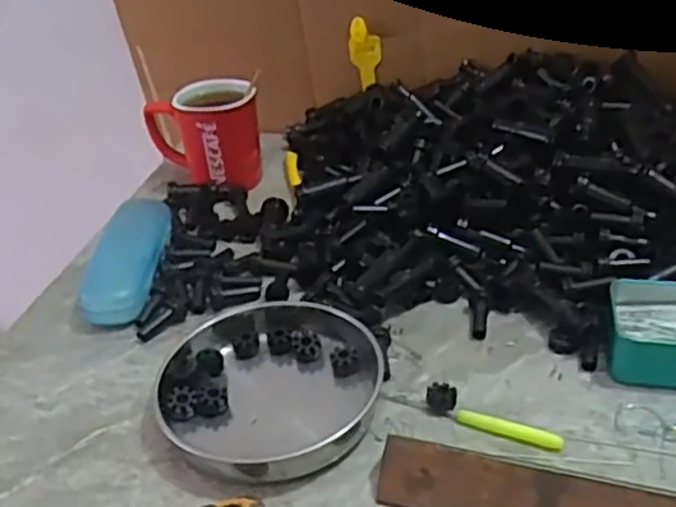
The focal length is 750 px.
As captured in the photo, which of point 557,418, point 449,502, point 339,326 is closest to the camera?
point 449,502

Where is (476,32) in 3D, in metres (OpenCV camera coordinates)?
(0.137, -0.220, 0.747)

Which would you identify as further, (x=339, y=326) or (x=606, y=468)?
(x=339, y=326)

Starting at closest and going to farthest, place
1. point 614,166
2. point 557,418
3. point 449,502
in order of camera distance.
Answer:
1. point 449,502
2. point 557,418
3. point 614,166

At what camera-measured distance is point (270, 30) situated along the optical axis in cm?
80.5

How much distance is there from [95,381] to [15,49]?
1604 millimetres

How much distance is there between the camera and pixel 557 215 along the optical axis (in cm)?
60.2

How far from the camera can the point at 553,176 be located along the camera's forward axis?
61.7 centimetres

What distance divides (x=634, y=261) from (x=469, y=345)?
5.57 inches

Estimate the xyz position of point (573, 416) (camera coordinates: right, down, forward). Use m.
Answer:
(0.145, 0.101, 0.461)

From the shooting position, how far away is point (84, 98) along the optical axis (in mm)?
1997

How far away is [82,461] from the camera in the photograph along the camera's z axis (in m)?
0.460

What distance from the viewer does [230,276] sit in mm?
593

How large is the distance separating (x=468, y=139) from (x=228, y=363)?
0.302 metres

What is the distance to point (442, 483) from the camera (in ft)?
1.329

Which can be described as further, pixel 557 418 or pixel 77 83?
pixel 77 83

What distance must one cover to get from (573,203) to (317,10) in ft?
1.164

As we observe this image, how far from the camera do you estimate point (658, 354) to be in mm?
473

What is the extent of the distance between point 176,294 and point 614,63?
1.471 ft

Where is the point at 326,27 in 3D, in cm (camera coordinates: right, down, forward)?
(-1.2, -24.2, 80.2)

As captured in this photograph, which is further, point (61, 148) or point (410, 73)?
point (61, 148)

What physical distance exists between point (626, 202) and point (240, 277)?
0.308 metres

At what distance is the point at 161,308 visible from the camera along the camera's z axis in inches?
22.33
